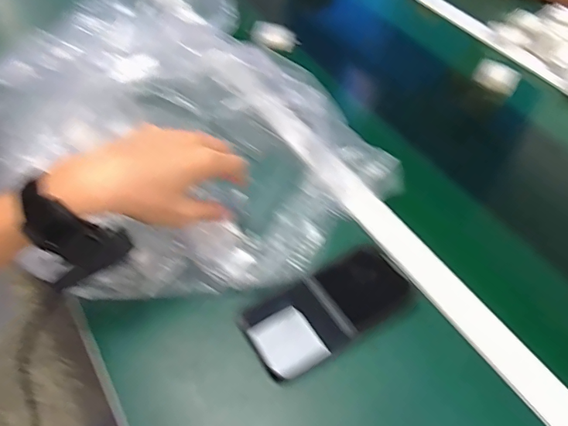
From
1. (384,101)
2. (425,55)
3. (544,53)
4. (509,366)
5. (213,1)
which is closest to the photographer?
(509,366)

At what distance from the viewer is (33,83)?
1.805ft

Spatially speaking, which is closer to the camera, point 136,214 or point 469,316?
point 136,214

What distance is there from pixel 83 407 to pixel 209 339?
833 millimetres

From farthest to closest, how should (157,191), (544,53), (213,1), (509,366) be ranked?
(544,53)
(213,1)
(509,366)
(157,191)

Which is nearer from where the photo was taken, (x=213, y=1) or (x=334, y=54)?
(x=213, y=1)

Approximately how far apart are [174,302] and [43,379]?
83.3cm

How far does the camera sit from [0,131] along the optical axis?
586mm

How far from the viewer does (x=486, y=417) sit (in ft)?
1.40

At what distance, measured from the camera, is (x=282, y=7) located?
75.96 inches

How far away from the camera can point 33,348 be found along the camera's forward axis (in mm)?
1144

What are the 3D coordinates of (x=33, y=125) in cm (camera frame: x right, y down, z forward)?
(-29.4, -10.3, 56.0)

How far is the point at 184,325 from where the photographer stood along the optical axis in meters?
0.46

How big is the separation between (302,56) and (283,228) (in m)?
1.69

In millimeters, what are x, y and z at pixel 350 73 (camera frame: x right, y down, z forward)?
(279, -582, 1987)

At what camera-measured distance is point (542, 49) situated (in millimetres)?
784

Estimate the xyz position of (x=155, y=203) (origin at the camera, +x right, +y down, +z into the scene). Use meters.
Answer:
(-0.107, -0.008, 0.398)

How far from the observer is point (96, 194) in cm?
36.7

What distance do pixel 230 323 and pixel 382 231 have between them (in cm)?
19.2

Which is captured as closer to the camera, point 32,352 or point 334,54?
point 32,352

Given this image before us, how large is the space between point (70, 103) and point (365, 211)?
13.81 inches

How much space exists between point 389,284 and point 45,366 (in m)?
0.99

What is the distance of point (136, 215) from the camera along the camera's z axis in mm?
397
